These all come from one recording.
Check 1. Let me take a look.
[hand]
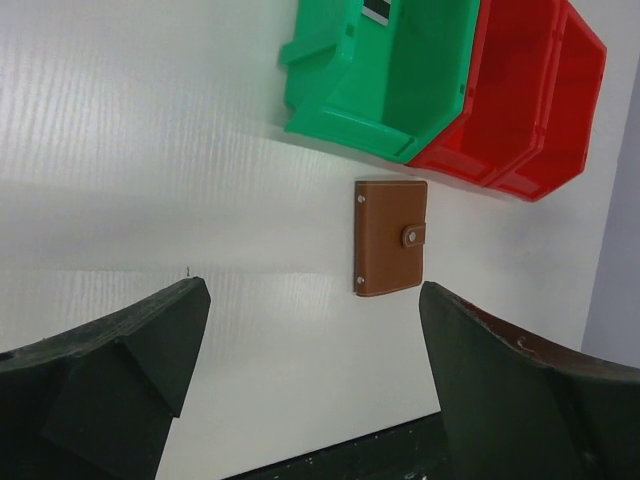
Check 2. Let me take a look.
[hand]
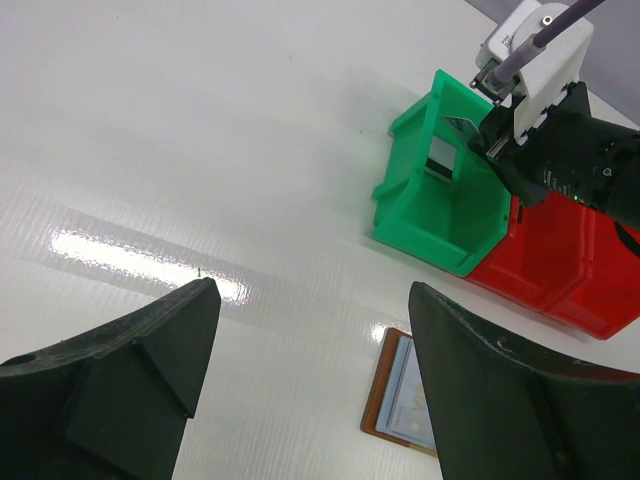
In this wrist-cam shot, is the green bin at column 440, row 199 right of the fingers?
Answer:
yes
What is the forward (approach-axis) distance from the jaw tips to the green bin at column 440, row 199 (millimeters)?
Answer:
252mm from the fingertips.
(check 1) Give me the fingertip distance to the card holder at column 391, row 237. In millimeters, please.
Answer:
Looks like 221mm.
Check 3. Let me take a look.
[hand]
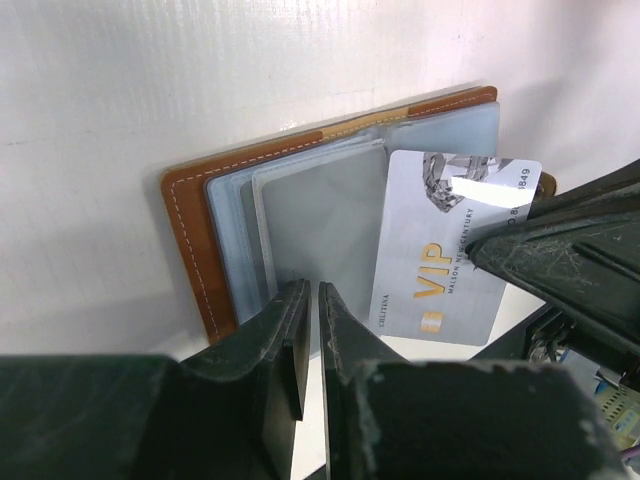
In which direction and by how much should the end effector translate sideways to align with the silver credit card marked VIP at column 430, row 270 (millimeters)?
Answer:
About 49mm right.
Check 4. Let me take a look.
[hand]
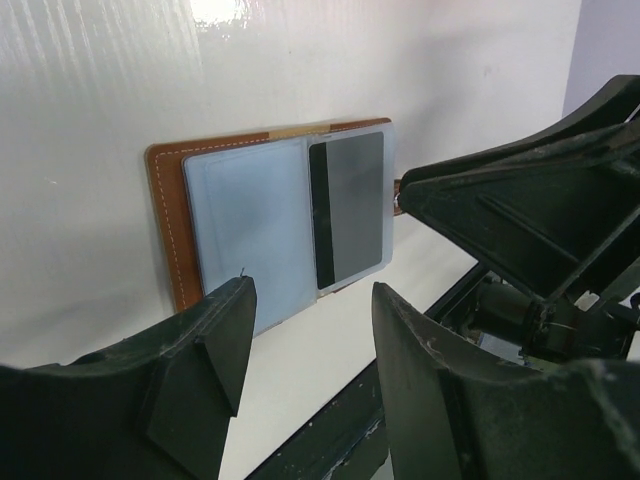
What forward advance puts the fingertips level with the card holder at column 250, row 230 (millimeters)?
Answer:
Approx. 41mm.
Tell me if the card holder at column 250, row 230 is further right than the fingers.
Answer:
no
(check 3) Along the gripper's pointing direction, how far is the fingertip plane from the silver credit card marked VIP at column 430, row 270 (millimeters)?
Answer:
Looks like 14mm.
